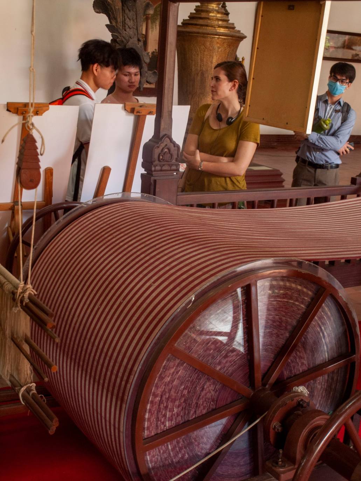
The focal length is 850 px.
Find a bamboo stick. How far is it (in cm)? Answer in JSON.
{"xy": [33, 405], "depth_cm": 299.0}
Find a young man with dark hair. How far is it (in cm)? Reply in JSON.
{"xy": [86, 101], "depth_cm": 455.2}
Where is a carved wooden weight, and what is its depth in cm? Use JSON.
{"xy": [28, 163], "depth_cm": 297.4}
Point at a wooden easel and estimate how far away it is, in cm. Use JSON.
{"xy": [134, 148], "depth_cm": 427.3}
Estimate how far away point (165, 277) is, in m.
3.109
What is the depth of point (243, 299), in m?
3.165
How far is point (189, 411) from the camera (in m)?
3.151
